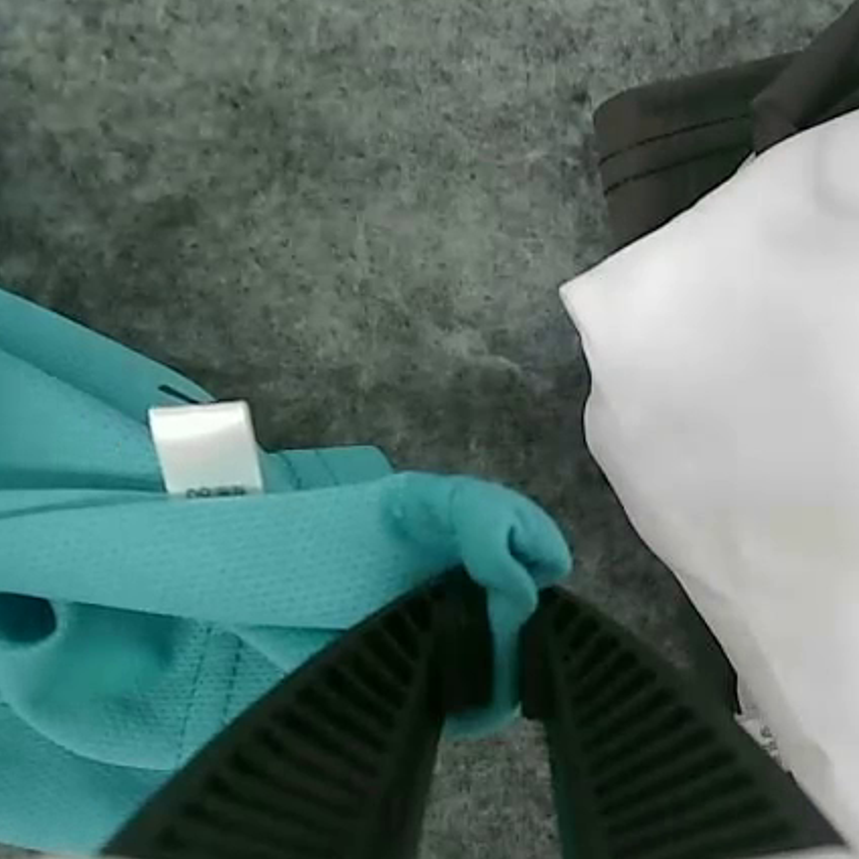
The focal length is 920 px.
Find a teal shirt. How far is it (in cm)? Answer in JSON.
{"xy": [90, 618], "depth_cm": 14.7}
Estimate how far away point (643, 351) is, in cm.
17.3
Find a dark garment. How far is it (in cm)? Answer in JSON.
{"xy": [675, 138], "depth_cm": 20.2}
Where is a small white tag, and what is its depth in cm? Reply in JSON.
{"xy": [207, 450], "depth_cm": 14.3}
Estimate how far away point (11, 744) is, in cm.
15.9
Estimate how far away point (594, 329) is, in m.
0.17
